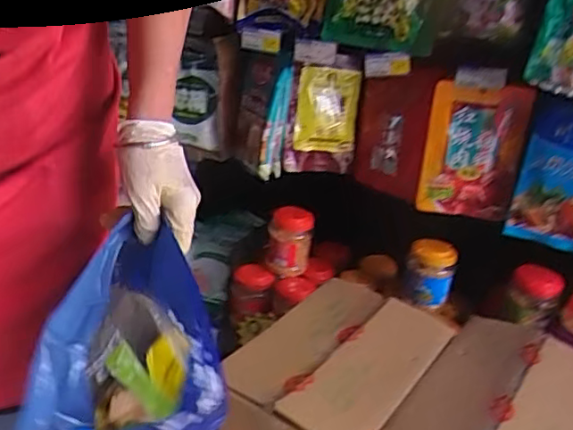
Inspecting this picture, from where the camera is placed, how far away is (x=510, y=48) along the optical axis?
94.0 centimetres

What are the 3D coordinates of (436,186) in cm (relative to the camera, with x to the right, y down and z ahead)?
(28.0, -5.4, 113.5)

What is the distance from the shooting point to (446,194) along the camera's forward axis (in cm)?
113.7

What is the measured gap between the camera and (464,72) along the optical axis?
998mm

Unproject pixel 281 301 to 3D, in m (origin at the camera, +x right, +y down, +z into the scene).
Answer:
(-0.010, 0.183, 1.295)

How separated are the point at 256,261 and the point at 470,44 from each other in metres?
0.621

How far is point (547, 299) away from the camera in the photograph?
114.0 centimetres

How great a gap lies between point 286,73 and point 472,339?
0.579 metres

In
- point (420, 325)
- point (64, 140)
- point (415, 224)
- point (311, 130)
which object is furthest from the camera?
point (415, 224)

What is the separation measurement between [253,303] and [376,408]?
0.485 metres

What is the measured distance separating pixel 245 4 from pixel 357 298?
0.593 meters

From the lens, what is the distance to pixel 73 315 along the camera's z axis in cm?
48.6

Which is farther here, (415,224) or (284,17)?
(415,224)

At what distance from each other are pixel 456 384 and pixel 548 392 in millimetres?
173

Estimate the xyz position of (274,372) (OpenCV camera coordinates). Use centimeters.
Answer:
(-1.8, 23.8, 91.9)

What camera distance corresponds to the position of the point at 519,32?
3.046ft

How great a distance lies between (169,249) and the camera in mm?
519

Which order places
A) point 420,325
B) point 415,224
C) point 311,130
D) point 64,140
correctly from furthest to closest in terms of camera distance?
point 415,224 → point 311,130 → point 420,325 → point 64,140

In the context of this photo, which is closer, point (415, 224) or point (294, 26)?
point (294, 26)

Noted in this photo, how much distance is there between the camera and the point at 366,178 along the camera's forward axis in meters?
1.230

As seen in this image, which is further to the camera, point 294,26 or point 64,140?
point 294,26

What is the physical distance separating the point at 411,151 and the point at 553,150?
0.246 meters

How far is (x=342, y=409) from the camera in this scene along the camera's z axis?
823 mm
